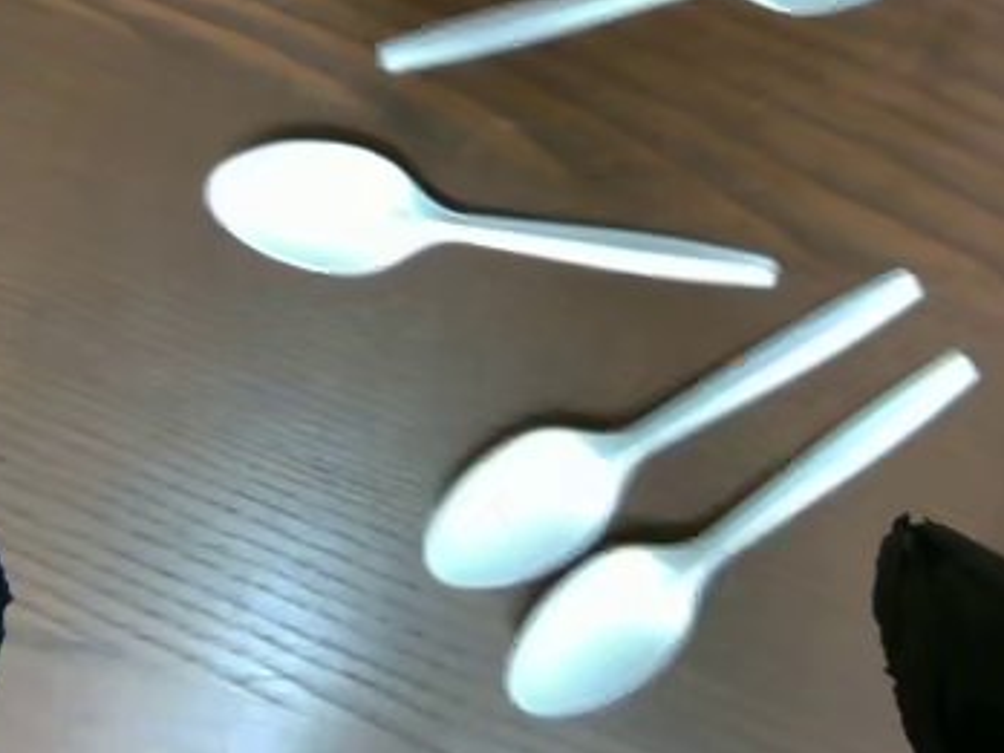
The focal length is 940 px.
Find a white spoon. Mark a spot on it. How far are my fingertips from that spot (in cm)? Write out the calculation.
Where the fingertips would meet: pixel (417, 572), depth ≈ 9.5 cm
White spoon: pixel (604, 633), depth ≈ 27.7 cm
Forward = object depth − fingertip depth = 27.7 − 9.5 = 18.2 cm
Right of the fingertips ≈ 5.3 cm
Down from the fingertips ≈ 8.3 cm
Straight-line distance = √(forward² + right² + down²) = √(18.2² + 5.3² + 8.3²) = 20.7 cm
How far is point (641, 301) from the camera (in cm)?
28.5
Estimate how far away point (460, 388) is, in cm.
28.6
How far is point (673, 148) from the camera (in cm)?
28.5
